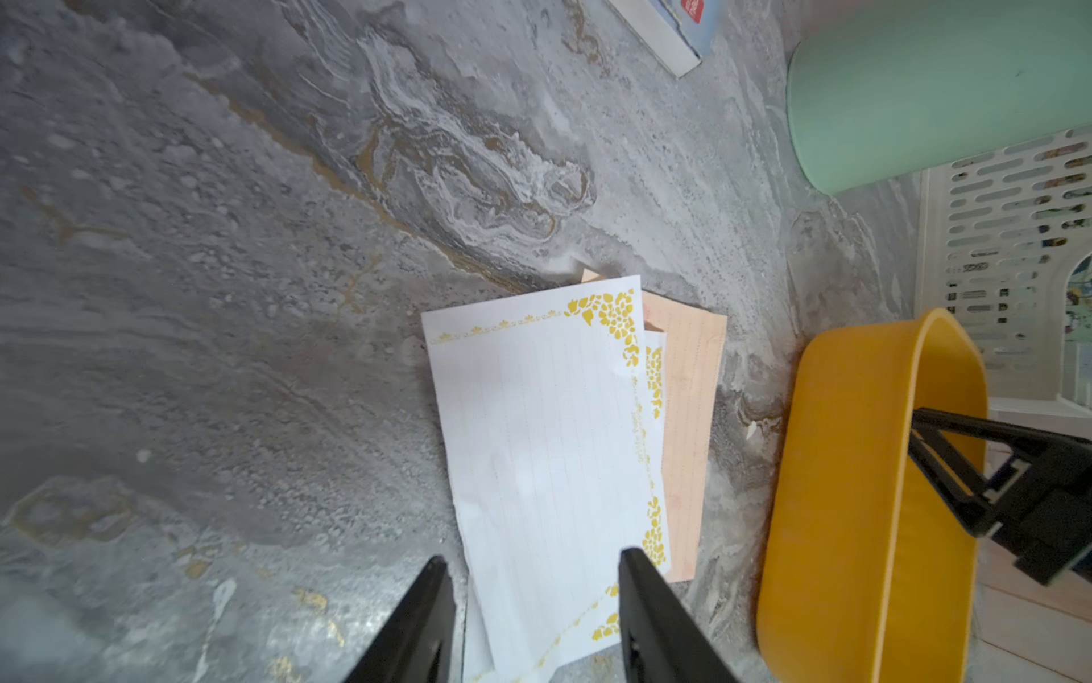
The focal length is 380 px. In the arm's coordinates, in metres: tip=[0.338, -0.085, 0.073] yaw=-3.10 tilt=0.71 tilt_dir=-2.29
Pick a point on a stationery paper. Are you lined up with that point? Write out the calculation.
Stationery paper: pixel (540, 375)
Spot straight below the gripper: (467, 503)
Offset right in the picture ≈ 0.031 m
Offset up in the picture ≈ 0.042 m
Picture right, in the arm's axes = (cos(yaw), sin(yaw)) = (cos(-3.10), sin(-3.10)) = (-0.999, -0.042)
Picture up, in the arm's axes = (-sin(yaw), cos(yaw)) = (0.042, -0.999)
Move = offset right * picture right + offset up * picture up = 0.031 * (-0.999, -0.042) + 0.042 * (0.042, -0.999) = (-0.029, -0.043) m
New position = tip + move = (0.338, -0.085) + (-0.029, -0.043) = (0.309, -0.128) m
Length of the move = sqrt((-0.029)^2 + (-0.043)^2) = 0.052 m
Lined up (within 0.02 m)? 0.052 >= 0.02, so no
